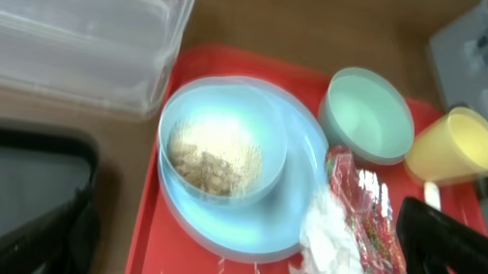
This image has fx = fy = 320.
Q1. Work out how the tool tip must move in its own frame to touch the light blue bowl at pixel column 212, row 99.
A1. left 3.7 cm; down 7.1 cm; forward 22.6 cm

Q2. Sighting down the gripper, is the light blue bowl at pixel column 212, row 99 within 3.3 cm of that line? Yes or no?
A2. no

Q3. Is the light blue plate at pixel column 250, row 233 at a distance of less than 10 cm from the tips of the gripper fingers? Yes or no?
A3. no

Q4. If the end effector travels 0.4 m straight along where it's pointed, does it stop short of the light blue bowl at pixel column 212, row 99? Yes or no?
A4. no

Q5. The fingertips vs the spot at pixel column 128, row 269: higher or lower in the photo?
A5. higher

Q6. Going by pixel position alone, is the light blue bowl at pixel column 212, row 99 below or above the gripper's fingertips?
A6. above

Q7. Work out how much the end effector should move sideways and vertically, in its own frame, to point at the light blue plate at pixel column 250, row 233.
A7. right 0.3 cm; down 16.9 cm

